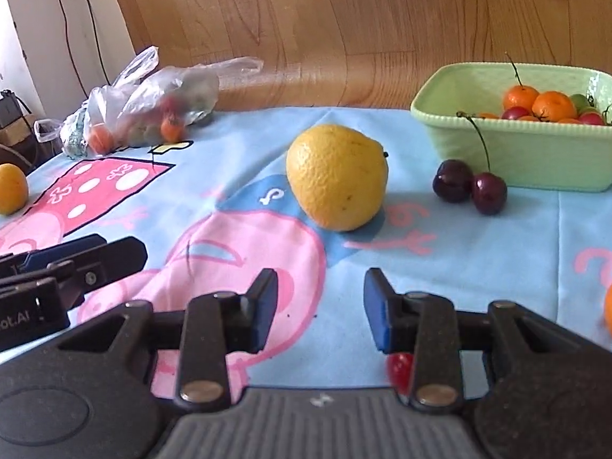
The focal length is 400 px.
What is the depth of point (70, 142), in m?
0.484
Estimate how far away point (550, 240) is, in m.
0.199
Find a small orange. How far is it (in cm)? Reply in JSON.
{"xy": [552, 105], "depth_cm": 28.5}
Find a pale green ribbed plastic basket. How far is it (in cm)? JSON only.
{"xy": [531, 155], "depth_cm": 22.8}
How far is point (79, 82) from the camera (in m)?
0.697
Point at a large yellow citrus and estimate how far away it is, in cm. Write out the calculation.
Pixel: (335, 167)
Edges: (325, 228), (345, 127)
Apparent size = √((345 − 325)² + (228 − 127)²) = 103 px
Actual size ≈ 6.0 cm
Distance = focal length × actual size / apparent size = 400 × 6.0 / 103 = 23.3 cm
